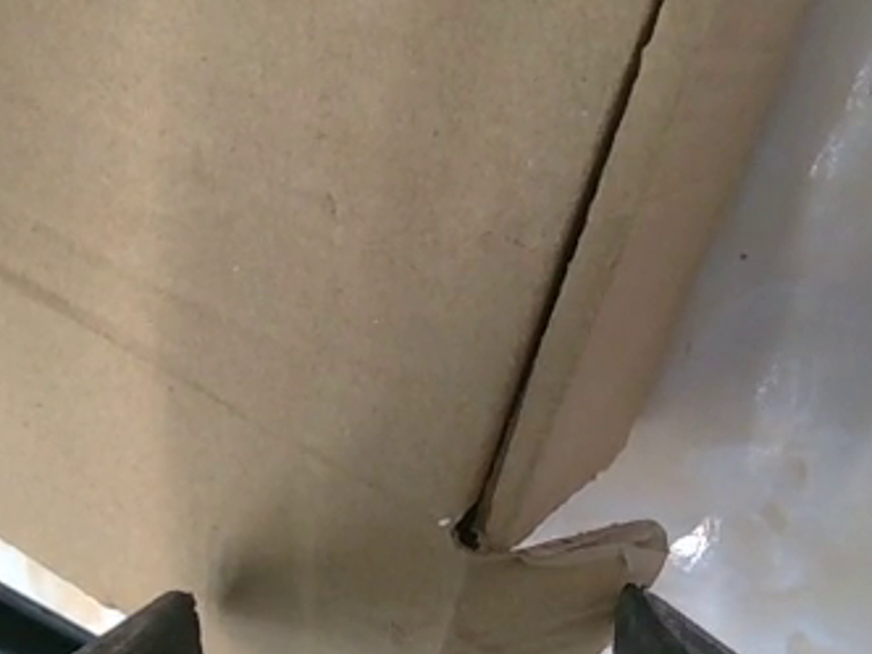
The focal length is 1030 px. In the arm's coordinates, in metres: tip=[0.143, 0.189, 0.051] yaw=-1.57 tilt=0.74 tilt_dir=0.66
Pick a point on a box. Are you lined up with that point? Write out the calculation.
Box: pixel (229, 200)
Going straight down, the gripper lands at: (410, 610)
Gap right in the image ≈ -0.017 m
Gap up in the image ≈ 0.058 m
Image right, in the arm's axes = (cos(yaw), sin(yaw)) = (cos(-1.57), sin(-1.57)) = (0.001, -1.000)
Image up, in the arm's axes = (-sin(yaw), cos(yaw)) = (1.000, 0.001)
Move = gap right · image right + gap up · image up = -0.017 · (0.001, -1.000) + 0.058 · (1.000, 0.001) = (0.058, 0.017) m
New position = tip + move = (0.143, 0.189) + (0.058, 0.017) = (0.201, 0.206) m
Length of the move = √(0.058² + 0.017²) = 0.060 m
Lined up (within 0.02 m)? 0.060 ≥ 0.02, so no
